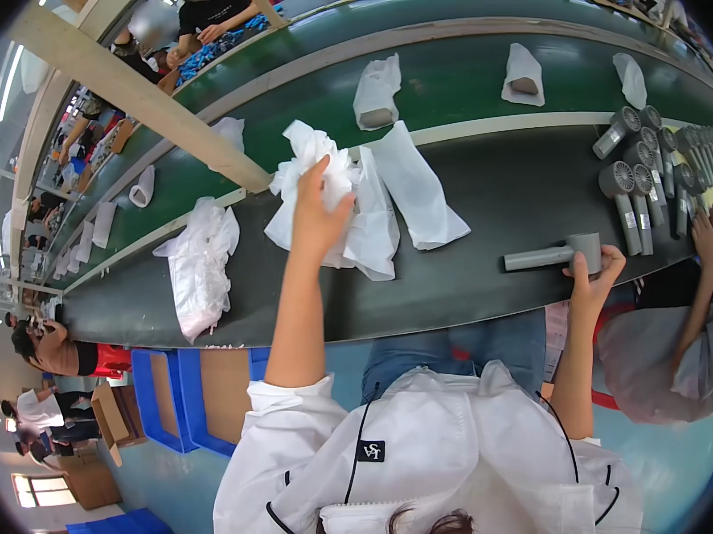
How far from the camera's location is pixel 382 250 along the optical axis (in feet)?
1.242

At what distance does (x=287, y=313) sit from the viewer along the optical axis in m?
0.359

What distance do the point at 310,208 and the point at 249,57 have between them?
1.186m

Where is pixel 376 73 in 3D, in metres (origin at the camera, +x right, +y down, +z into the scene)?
(0.040, -0.381, 0.440)

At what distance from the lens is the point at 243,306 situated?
511mm

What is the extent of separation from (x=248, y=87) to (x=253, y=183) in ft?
1.316

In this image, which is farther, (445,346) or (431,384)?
(445,346)

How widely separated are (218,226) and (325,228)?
302 millimetres

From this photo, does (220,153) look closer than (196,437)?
Yes

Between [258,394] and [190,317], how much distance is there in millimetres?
282

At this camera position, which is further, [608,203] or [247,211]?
[247,211]

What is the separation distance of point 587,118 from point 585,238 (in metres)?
0.284

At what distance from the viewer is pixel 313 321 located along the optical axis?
1.190ft

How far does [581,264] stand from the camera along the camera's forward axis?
0.275 m

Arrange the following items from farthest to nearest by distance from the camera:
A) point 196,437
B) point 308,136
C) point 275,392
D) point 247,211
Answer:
point 196,437 → point 247,211 → point 308,136 → point 275,392

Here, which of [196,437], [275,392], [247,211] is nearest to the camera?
[275,392]

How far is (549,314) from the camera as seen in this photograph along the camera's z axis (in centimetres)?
87.3

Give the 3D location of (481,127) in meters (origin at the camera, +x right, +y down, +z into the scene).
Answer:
(0.217, -0.241, 0.393)

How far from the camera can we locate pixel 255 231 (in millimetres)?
512

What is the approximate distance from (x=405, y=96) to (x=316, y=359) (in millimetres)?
499

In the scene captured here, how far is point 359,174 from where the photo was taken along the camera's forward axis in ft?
1.364

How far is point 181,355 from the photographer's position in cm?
102.4

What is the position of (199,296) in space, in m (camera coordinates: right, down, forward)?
(-0.290, 0.055, 0.447)
